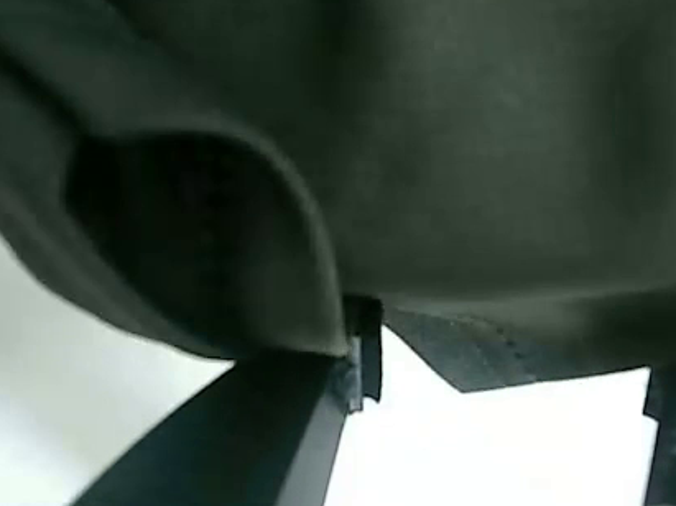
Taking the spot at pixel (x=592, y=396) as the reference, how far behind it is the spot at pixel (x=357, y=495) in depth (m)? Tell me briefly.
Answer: 0.038 meters farther.
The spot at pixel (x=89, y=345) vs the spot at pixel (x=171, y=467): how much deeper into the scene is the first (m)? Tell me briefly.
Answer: Approximately 0.067 meters.
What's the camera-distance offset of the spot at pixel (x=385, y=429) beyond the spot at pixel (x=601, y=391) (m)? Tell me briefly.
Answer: By about 0.022 meters.
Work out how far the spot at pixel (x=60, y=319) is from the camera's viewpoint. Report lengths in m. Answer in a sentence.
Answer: It's roughly 0.156 meters from the lens.
